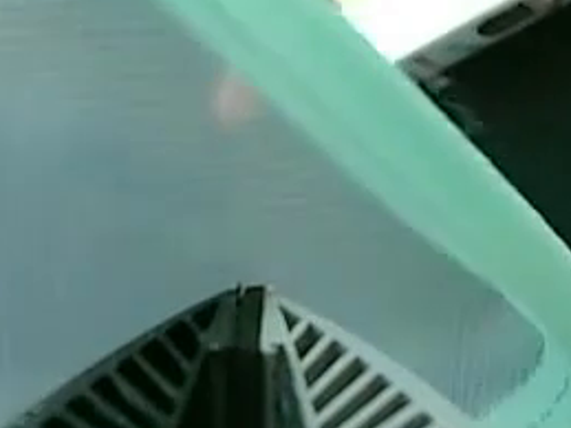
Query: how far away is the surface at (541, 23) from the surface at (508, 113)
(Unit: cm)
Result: 1.7 centimetres.
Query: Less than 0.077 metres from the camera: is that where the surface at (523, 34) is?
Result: No.
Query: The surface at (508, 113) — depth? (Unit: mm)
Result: 179 millimetres.
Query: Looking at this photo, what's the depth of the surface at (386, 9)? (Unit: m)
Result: 0.178 metres.
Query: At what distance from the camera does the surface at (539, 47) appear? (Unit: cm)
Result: 17.6 centimetres.
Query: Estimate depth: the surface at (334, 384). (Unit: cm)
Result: 11.3 centimetres.
